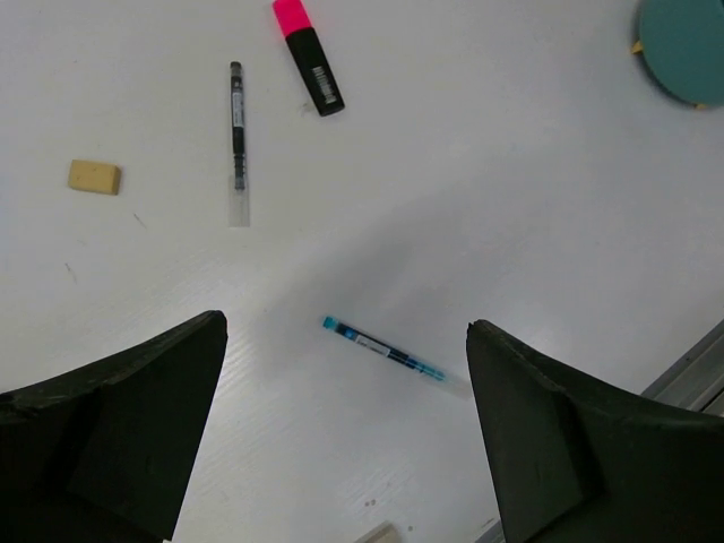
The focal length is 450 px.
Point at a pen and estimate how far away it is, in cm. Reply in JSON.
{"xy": [238, 74], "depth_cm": 37.2}
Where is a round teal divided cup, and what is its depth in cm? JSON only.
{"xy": [680, 31], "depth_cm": 38.4}
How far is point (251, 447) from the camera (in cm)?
35.1
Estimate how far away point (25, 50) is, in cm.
35.1
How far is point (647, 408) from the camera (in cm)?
7.4
